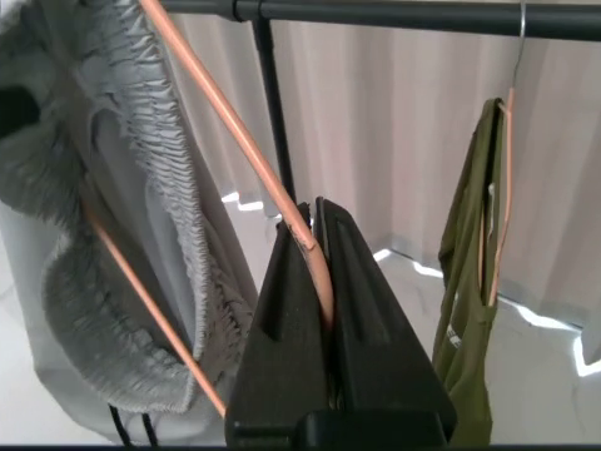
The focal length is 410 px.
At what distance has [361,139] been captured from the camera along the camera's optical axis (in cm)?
140.8

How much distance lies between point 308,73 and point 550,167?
81.2 cm

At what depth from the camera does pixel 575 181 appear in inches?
41.77

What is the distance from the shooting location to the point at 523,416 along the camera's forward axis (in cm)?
116.4

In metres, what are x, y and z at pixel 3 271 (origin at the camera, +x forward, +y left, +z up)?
(1.935, 1.501, -0.231)

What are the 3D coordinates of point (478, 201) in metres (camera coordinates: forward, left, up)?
(0.460, -0.197, 0.027)

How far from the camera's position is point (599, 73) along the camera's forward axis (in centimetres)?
89.9

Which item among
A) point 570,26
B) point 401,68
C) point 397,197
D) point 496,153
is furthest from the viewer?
point 397,197

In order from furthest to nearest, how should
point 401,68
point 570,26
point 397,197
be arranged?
1. point 397,197
2. point 401,68
3. point 570,26

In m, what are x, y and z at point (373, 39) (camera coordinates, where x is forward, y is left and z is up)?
(1.193, -0.211, 0.545)

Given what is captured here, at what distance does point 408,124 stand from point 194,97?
0.96m

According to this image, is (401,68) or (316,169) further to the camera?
(316,169)

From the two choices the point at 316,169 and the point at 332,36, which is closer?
the point at 332,36

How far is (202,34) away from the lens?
157.8cm

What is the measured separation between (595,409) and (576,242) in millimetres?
481

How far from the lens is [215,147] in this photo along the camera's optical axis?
1.96m

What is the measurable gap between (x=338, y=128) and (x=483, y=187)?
41.90 inches

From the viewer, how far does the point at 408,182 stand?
146.4cm

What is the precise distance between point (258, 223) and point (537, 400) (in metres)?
1.31

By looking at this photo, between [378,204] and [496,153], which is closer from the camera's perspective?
[496,153]

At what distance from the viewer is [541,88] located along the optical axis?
100.2 cm

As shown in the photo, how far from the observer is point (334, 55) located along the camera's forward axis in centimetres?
129.4

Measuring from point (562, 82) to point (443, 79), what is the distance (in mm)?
290
